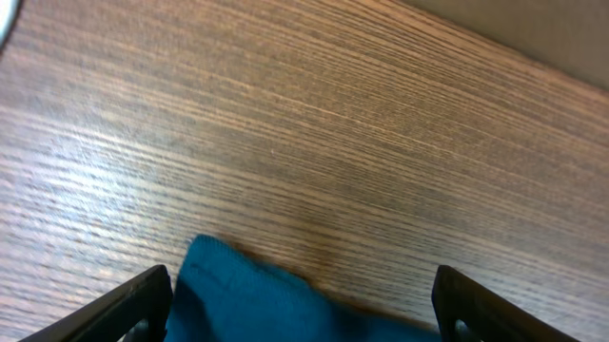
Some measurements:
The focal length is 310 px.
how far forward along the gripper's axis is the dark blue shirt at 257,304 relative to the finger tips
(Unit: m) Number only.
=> 0.011
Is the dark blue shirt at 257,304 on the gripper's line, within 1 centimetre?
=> No.
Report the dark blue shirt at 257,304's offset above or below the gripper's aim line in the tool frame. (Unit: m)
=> down by 0.024
